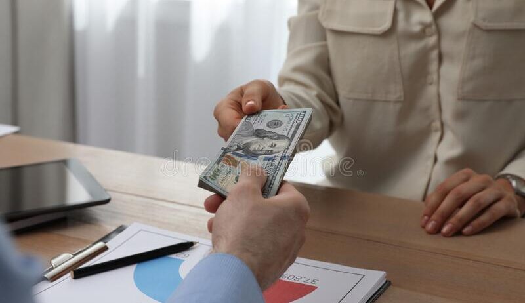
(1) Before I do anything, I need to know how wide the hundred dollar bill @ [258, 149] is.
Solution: About 7.4 cm, judging by the image.
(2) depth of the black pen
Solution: The black pen sits about 94.4 cm away.
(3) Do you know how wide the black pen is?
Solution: Around 0.8 cm across.
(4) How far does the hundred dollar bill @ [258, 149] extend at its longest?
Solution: Looks like 13.8 cm.
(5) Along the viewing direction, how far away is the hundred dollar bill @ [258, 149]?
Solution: The hundred dollar bill @ [258, 149] sits about 99.1 cm away.
